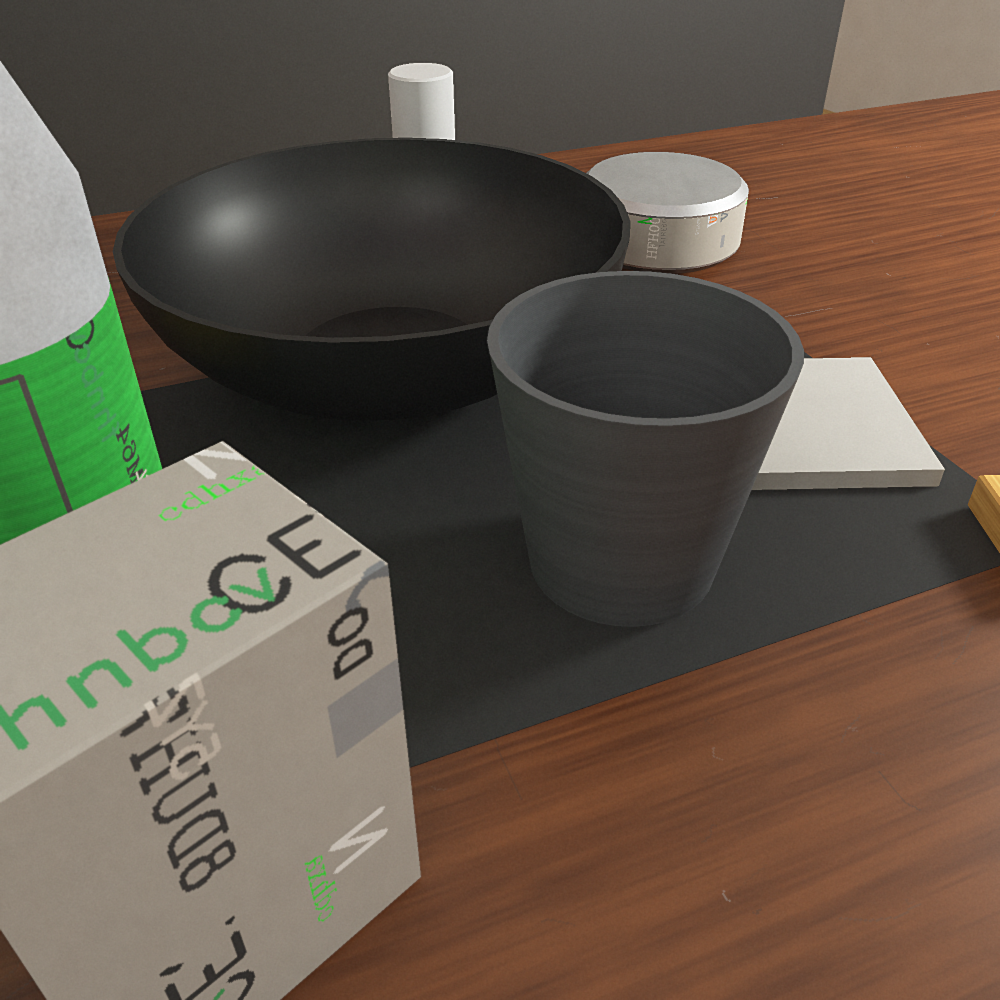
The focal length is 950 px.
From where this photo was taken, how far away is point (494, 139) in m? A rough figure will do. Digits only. 0.85
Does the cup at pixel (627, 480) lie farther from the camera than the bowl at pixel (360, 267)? no
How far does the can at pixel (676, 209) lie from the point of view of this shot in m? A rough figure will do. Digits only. 0.45
